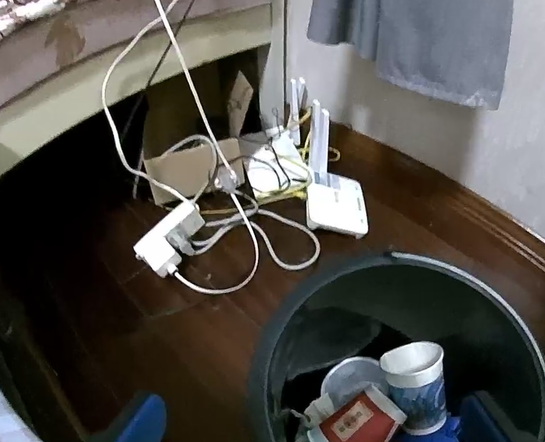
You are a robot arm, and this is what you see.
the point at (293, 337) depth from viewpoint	29 centimeters
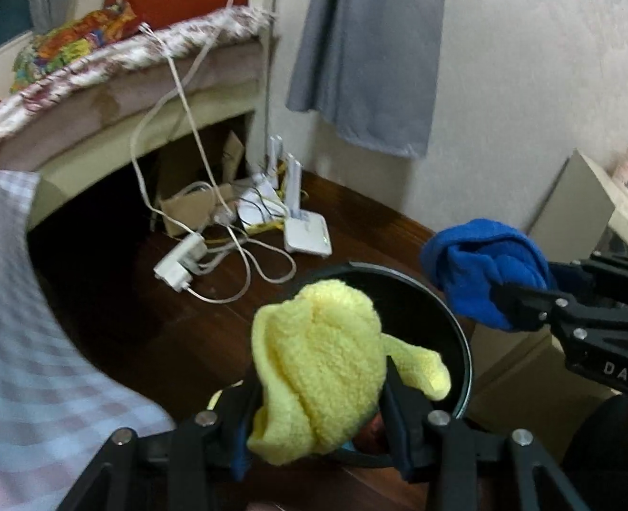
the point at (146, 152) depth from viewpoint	54 centimeters
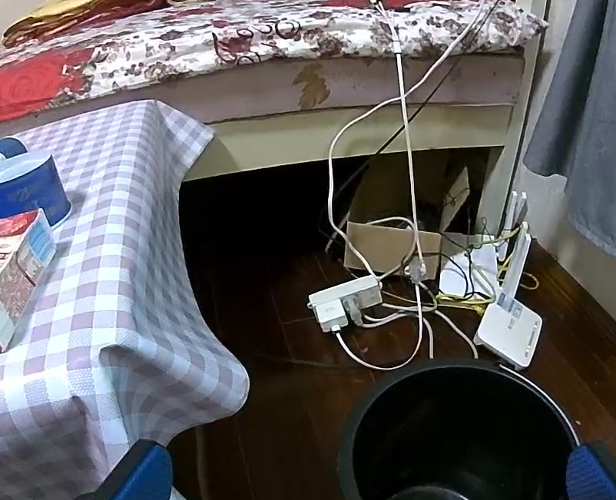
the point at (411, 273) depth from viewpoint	86 centimeters
